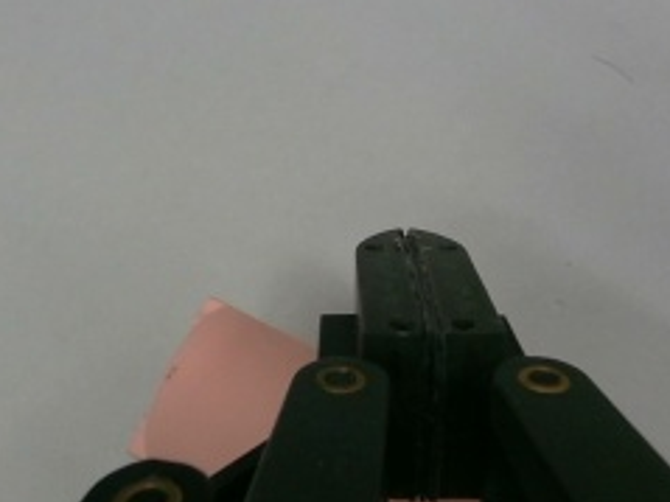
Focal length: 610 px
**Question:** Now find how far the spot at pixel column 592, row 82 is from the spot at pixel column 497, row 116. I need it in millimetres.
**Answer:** 25 mm.

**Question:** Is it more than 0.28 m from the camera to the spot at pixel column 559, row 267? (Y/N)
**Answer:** N.

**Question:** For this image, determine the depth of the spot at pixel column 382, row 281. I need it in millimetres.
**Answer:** 90 mm.

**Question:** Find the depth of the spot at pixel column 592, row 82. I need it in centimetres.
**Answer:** 14.7 cm.

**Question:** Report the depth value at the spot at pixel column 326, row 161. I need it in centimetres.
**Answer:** 14.9 cm.

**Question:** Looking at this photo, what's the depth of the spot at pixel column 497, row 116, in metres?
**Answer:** 0.147 m.

